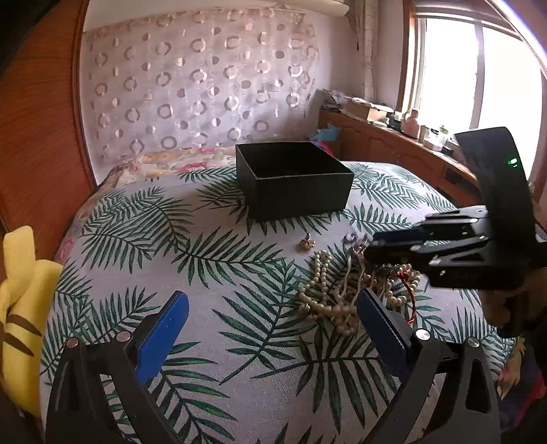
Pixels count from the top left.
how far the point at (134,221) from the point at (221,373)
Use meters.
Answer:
0.219
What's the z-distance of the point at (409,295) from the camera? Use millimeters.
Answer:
169
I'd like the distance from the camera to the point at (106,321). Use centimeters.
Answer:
12.9
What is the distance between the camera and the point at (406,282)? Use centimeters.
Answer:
18.1
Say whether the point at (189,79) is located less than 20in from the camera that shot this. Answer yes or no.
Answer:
no
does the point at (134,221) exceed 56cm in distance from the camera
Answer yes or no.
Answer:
no
